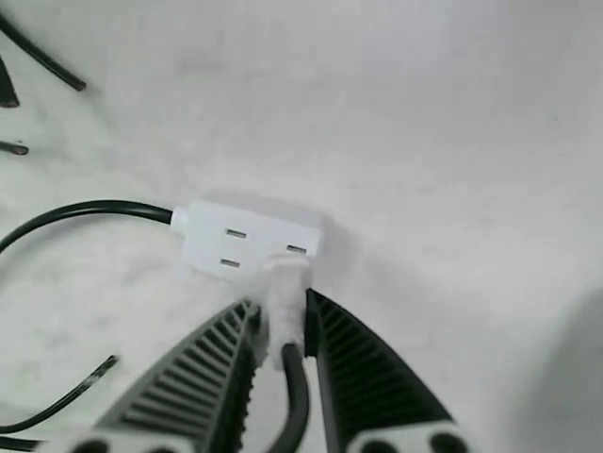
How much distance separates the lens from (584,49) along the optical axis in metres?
0.14

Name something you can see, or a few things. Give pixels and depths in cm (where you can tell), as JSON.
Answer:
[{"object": "white socket block", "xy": [221, 241], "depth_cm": 16.7}, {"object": "white plug", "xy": [285, 278]}]

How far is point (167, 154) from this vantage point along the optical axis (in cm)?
15.7

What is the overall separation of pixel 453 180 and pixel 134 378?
0.17 metres

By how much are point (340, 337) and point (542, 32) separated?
116mm

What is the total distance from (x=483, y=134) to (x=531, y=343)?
0.10 m

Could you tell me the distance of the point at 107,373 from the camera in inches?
7.96

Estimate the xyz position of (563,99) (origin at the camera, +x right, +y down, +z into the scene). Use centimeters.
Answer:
(9.2, -4.1, 14.6)

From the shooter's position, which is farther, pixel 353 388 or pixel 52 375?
pixel 52 375

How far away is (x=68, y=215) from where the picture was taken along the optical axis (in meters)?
0.17

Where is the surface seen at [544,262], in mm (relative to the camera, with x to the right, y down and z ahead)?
(101, 17, 172)

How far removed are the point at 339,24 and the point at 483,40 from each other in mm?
47

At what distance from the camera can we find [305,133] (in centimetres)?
15.3

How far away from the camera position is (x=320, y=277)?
0.18m

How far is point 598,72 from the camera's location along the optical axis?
142 mm

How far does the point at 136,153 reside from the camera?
158 millimetres

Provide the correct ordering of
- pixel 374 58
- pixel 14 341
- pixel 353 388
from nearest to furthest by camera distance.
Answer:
pixel 353 388
pixel 374 58
pixel 14 341

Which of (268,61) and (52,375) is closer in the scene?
(268,61)
